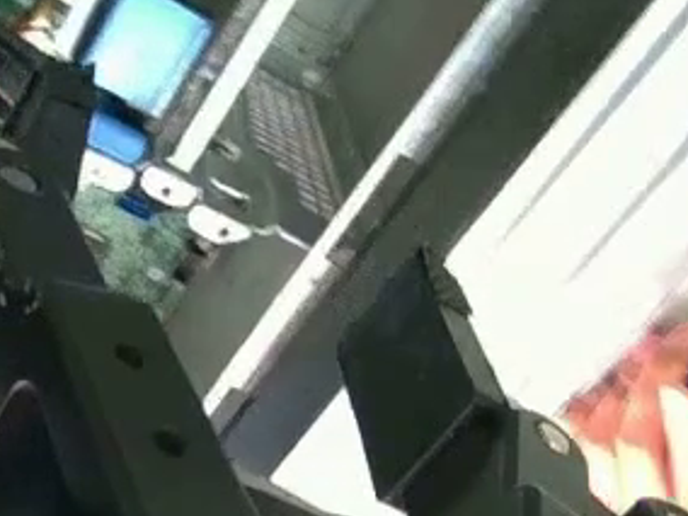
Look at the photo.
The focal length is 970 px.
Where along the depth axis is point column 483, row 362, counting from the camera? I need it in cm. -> 13.1
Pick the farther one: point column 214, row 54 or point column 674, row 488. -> point column 674, row 488
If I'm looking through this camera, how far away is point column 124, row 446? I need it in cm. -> 7.2
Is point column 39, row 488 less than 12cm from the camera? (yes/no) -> yes
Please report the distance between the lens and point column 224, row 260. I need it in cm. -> 36.9
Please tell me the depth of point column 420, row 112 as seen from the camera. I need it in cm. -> 22.2
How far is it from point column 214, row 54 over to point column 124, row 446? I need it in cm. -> 16.4
